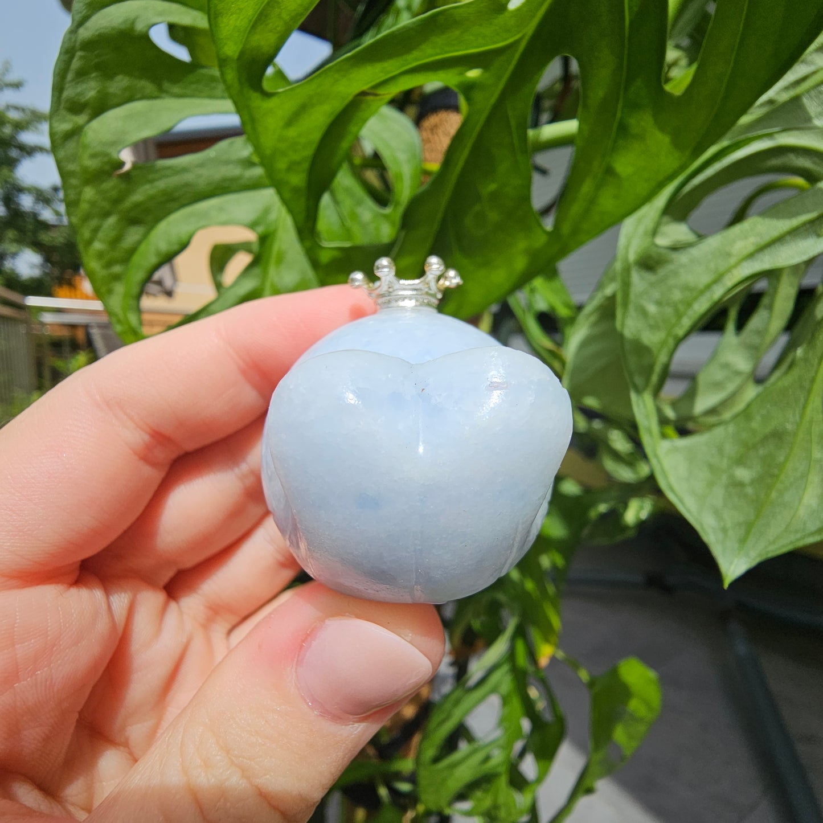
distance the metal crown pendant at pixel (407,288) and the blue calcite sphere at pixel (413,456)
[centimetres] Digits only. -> 2.9
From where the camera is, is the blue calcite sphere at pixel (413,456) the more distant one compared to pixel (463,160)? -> No.
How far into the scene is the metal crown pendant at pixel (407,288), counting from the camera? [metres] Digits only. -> 0.098
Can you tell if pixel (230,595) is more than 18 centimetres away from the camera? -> No.
